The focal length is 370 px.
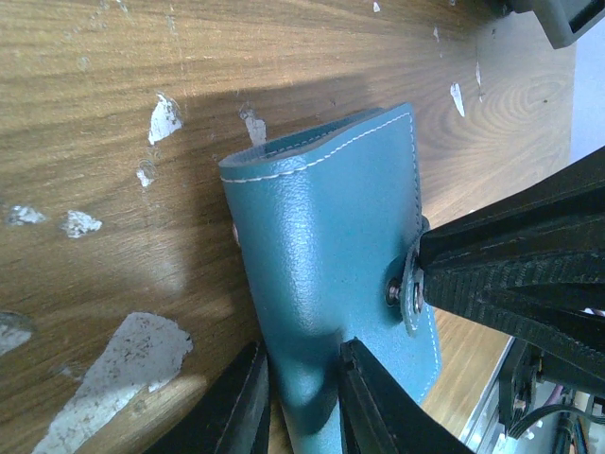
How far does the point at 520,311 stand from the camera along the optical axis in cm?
10.7

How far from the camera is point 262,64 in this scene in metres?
0.090

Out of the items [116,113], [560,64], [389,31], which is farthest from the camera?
[560,64]

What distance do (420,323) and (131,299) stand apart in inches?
3.63

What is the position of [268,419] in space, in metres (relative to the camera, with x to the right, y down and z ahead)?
(-0.008, 0.045, 0.089)

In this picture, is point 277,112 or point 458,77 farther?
point 458,77

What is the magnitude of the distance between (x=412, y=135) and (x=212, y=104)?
0.200 ft

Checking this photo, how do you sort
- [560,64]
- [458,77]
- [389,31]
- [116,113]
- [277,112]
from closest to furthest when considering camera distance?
1. [116,113]
2. [277,112]
3. [389,31]
4. [458,77]
5. [560,64]

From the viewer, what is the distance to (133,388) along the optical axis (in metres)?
0.073

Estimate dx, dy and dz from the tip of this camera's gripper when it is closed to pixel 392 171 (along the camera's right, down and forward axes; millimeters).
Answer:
(24, -50, 7)

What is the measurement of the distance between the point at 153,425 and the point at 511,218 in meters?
0.104

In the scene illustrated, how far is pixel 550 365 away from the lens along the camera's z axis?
1.122 feet

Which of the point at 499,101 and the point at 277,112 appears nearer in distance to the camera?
the point at 277,112

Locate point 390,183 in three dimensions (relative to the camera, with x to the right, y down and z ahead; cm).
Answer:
(2.5, -1.3, 10.2)

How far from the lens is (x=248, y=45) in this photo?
0.285ft

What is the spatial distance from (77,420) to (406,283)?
3.27 inches

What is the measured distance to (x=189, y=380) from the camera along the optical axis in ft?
0.272

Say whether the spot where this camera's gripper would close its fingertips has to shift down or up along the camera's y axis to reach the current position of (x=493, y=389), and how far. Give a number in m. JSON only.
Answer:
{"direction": "down", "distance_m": 0.093}

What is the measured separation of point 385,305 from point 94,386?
0.074 metres

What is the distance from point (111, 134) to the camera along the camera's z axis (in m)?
0.066

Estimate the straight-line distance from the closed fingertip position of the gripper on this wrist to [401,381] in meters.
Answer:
0.044

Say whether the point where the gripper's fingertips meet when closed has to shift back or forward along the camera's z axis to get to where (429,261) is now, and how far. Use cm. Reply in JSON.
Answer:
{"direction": "forward", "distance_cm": 1.9}

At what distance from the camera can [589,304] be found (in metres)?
0.116

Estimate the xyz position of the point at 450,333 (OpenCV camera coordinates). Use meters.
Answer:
(0.084, 0.057, 0.207)

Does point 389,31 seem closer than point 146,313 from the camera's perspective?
No

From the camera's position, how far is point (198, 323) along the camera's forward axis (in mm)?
83

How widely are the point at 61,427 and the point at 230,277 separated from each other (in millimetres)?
42
